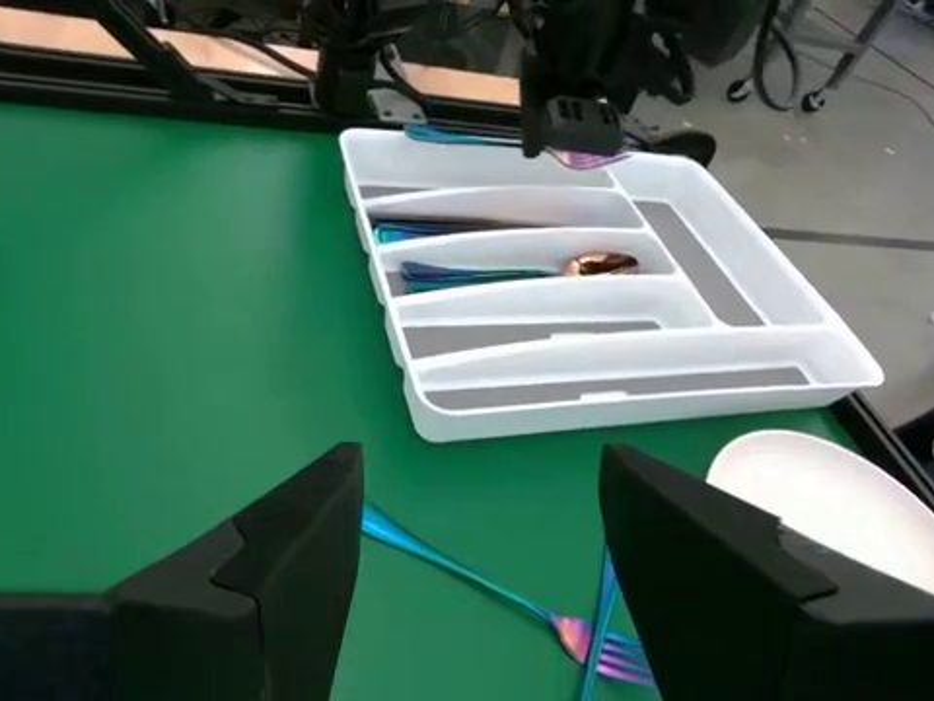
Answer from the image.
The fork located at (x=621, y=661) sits twenty-eight centimetres from the gripper's fingertips.
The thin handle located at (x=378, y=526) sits twenty-six centimetres from the gripper's fingertips.
